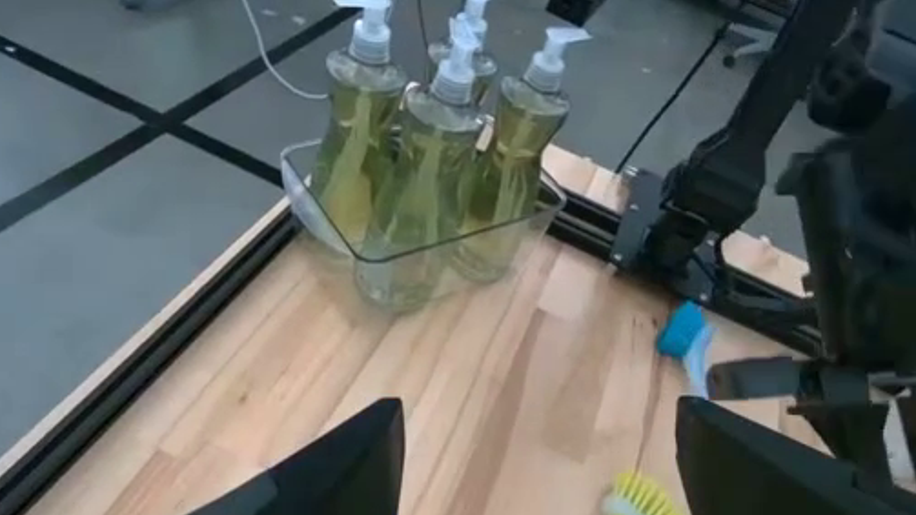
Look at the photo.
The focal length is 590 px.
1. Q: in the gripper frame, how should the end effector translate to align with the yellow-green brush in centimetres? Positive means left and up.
[-10.5, -23.9]
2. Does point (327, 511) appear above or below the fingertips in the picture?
below
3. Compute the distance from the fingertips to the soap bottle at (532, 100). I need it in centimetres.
42.5
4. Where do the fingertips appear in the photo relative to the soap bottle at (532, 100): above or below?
below
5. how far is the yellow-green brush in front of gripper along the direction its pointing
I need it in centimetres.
29.0
